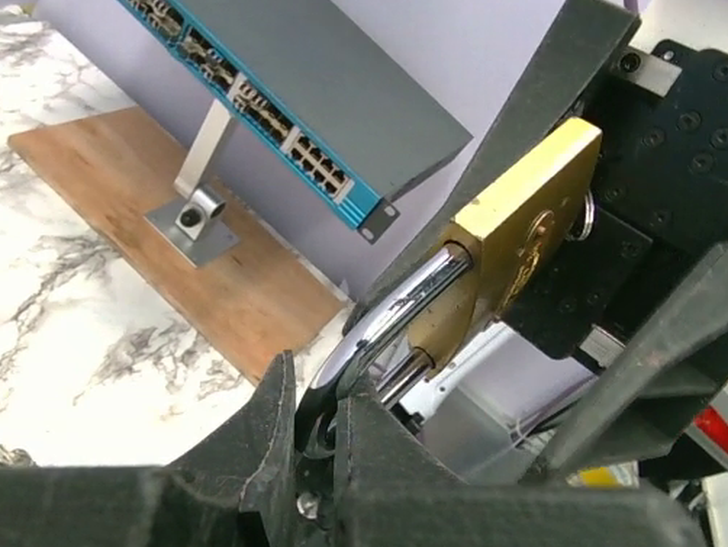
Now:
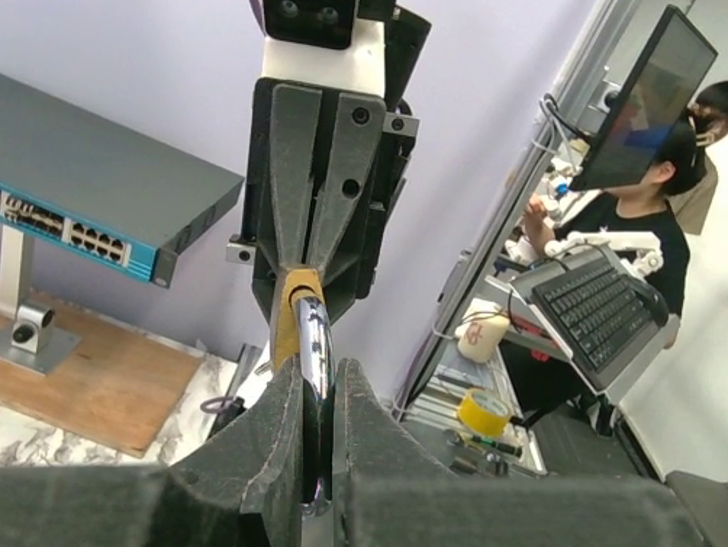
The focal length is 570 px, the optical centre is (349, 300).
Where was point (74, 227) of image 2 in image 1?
[300, 139]
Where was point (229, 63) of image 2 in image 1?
[512, 1]
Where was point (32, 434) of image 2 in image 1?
[168, 325]
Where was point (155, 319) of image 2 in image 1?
[310, 243]
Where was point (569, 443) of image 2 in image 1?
hidden
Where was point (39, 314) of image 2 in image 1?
[213, 203]
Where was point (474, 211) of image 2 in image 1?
hidden
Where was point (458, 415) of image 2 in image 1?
hidden
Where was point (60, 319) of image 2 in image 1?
[226, 213]
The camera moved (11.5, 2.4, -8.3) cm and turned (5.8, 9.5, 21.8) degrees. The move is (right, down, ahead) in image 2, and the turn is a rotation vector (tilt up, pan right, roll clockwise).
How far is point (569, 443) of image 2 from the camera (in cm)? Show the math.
Same point in image 1: hidden, so can't triangulate
Estimated depth: about 267.6 cm
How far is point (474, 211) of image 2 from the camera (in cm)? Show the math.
Same point in image 1: hidden, so can't triangulate
Estimated depth: about 86.7 cm
